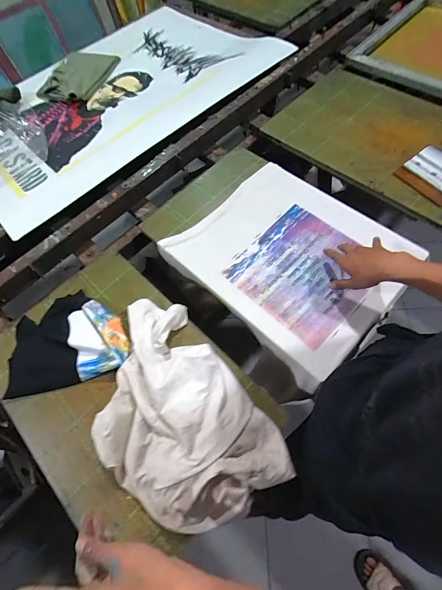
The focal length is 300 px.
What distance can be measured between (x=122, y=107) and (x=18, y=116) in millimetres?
345

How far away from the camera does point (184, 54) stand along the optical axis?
1.071 metres

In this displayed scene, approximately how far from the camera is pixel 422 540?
0.372m

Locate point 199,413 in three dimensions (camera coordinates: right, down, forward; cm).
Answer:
(-3.7, 20.2, 51.9)

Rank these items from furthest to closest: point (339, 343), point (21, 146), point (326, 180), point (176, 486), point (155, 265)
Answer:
point (155, 265) > point (326, 180) > point (21, 146) > point (339, 343) > point (176, 486)

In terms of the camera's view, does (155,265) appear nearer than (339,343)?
No

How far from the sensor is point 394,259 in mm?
516

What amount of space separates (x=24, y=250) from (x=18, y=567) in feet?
4.433

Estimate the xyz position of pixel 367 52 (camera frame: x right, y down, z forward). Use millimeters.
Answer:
(455, -750, 939)

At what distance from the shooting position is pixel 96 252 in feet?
2.657

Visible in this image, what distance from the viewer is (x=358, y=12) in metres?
1.013

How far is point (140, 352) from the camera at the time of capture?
0.590 m

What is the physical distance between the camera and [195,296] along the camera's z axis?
1.387m

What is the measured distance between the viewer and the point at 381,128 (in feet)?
2.720

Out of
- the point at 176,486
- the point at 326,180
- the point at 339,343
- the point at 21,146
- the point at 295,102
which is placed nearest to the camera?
the point at 176,486

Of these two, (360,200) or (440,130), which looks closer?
(440,130)

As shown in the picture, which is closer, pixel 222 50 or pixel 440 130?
pixel 440 130

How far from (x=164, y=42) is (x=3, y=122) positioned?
641 mm

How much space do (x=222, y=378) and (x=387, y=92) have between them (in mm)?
956

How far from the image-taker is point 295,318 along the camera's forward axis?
0.641 m

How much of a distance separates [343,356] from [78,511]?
546mm

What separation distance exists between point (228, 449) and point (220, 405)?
71 millimetres

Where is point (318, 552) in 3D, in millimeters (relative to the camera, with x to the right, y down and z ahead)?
(393, 1042, 1223)
